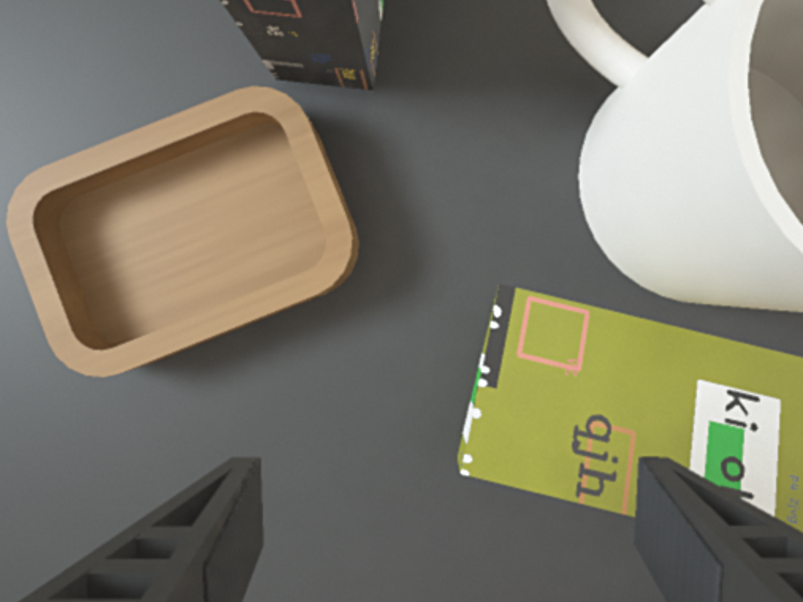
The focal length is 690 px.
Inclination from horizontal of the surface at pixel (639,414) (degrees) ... 17
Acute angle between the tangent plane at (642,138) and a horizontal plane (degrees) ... 90
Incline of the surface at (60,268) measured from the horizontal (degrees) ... 90
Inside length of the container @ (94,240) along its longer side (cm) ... 7
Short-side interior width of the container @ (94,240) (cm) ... 5
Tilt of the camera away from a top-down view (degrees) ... 2
